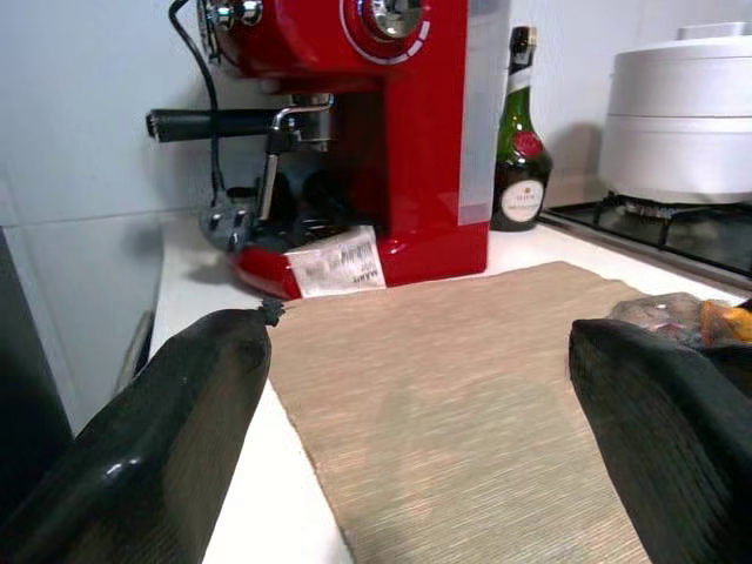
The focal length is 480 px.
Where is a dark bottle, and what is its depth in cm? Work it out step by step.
Location: (523, 159)
Opposite edges: (519, 230), (533, 28)
Size in pixels = √((533 - 519)² + (230 - 28)²) = 202 px
True size ≈ 23.3 cm
Distance from the camera = focal length × true size / size in pixels = 480 × 23.3 / 202 = 55.4 cm
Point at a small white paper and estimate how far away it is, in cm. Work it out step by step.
Location: (335, 264)
Opposite edges: (294, 273), (377, 255)
Size in pixels = √((377 - 294)² + (273 - 255)²) = 85 px
True size ≈ 7.2 cm
Distance from the camera = focal length × true size / size in pixels = 480 × 7.2 / 85 = 40.7 cm
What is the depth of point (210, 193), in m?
0.56
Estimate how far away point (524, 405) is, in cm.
26.2
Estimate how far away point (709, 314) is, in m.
0.28
